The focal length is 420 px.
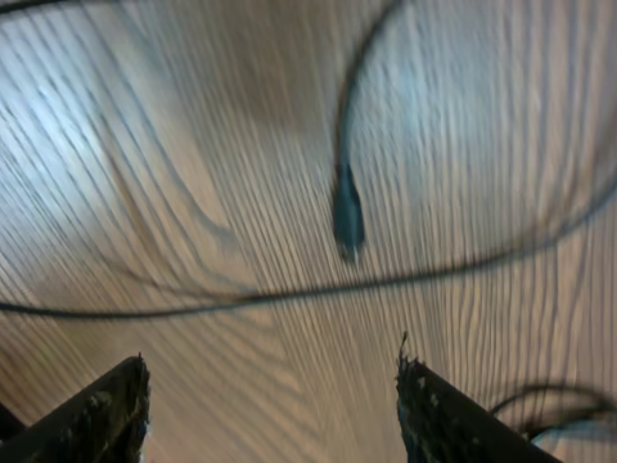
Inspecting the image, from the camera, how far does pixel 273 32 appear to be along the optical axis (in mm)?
154

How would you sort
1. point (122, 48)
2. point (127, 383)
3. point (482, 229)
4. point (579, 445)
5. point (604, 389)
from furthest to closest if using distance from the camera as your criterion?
point (579, 445) > point (604, 389) > point (482, 229) > point (122, 48) > point (127, 383)

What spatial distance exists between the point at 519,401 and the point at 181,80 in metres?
0.275

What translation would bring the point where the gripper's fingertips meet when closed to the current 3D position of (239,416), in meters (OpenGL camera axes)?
(-0.039, -0.092, -0.187)

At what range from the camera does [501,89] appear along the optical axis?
0.551 ft

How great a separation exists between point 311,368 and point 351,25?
0.190 m

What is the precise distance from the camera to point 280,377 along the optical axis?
260mm

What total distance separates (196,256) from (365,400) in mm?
150

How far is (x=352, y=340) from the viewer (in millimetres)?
243

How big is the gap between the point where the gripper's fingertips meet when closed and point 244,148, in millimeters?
110

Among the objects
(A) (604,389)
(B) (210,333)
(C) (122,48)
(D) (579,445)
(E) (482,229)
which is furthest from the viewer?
(D) (579,445)

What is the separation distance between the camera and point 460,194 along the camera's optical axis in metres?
0.193

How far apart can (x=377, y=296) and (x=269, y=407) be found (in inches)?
4.57

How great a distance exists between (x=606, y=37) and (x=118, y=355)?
28.3cm

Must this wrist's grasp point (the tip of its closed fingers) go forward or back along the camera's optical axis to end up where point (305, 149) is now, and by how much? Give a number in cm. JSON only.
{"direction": "forward", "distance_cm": 8.4}

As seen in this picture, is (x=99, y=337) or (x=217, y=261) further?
(x=99, y=337)

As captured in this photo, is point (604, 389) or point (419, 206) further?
point (604, 389)

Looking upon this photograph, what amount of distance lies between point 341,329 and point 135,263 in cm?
11.8

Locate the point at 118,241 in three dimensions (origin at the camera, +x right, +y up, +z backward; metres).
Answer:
(-0.095, -0.005, -0.202)

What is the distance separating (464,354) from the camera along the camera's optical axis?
25.1 cm

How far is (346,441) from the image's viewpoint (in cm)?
30.0

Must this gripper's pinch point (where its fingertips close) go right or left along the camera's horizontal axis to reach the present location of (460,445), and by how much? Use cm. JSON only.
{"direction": "right", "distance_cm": 3.2}

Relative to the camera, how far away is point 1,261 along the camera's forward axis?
20.8 centimetres

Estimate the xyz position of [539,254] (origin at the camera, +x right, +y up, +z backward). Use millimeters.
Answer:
(112, -11, -212)

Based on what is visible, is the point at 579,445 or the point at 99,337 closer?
the point at 99,337

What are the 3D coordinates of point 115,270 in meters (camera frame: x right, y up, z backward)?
(-0.102, -0.021, -0.212)

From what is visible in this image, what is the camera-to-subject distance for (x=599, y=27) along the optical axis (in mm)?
157
